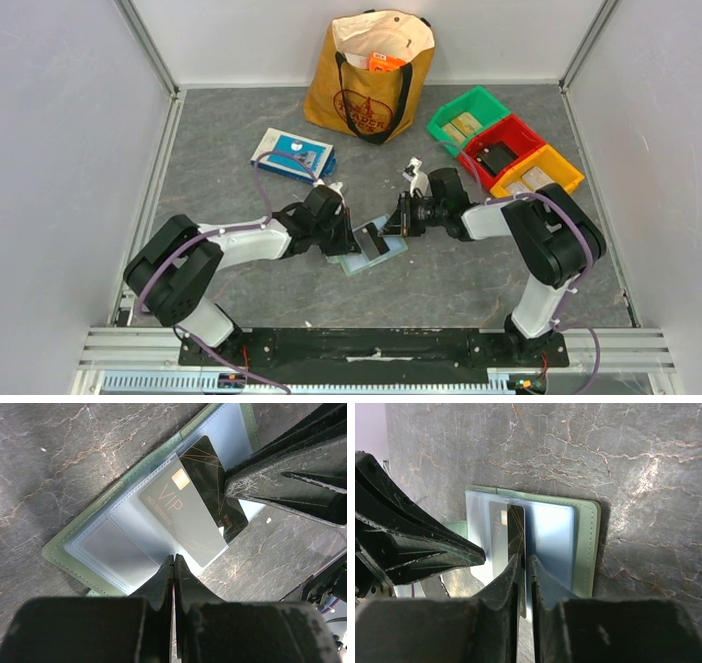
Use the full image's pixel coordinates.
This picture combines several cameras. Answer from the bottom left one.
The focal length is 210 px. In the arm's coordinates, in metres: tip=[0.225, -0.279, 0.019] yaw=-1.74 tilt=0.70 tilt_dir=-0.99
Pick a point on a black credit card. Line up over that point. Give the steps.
Black credit card: pixel (209, 473)
Where the gripper would land: (164, 553)
Offset right in the picture ≈ 0.028 m
Offset up in the picture ≈ 0.057 m
Picture right, in the arm's axes = (cos(yaw), sin(yaw)) = (cos(-1.74), sin(-1.74)) = (-0.168, -0.986)
Picture up, in the arm's axes = (-sin(yaw), cos(yaw)) = (0.986, -0.168)
Move = offset right × picture right + offset up × picture up = 0.028 × (-0.168, -0.986) + 0.057 × (0.986, -0.168) = (0.051, -0.037) m
Goal = tip + move = (0.225, -0.279) + (0.051, -0.037) = (0.276, -0.316) m
Length of the move = √(0.051² + (-0.037)²) = 0.063 m
Lined up to begin with (within 0.02 m)? 0.063 ≥ 0.02, so no
